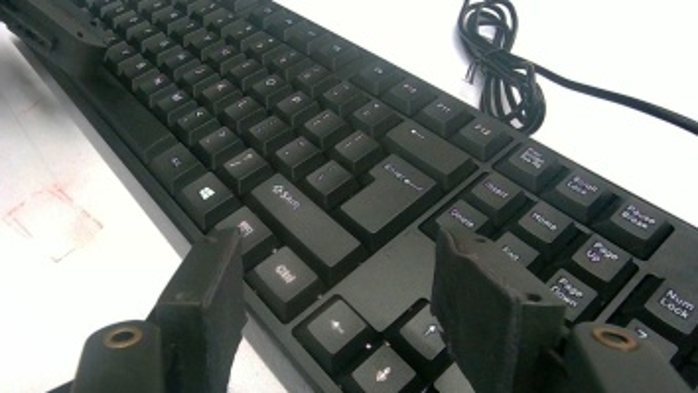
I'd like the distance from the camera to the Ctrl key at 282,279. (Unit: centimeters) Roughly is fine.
Roughly 14 cm from the viewpoint.
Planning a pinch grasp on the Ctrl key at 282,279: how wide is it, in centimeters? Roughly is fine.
Around 2 cm, I'd say.
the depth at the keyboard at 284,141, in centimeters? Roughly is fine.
18 cm from the camera.
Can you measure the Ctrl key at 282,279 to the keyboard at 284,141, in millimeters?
About 66 mm.
